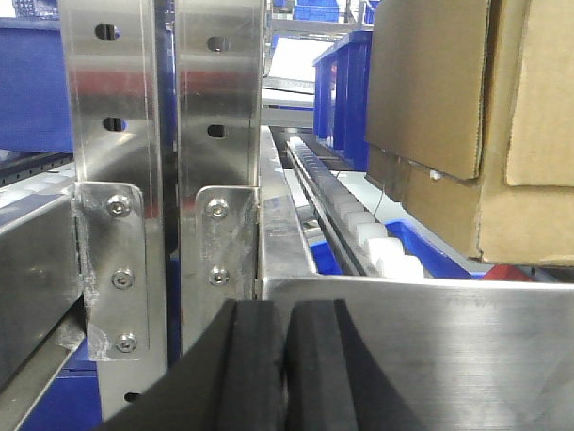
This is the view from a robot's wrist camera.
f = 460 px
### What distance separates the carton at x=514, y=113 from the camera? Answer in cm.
25.6

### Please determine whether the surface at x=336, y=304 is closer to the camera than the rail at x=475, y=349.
Yes

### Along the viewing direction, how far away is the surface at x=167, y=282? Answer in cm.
30.4

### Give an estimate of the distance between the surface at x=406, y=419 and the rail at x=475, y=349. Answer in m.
0.135

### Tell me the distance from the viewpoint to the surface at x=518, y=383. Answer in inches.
7.8

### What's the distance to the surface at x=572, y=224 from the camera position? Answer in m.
0.281

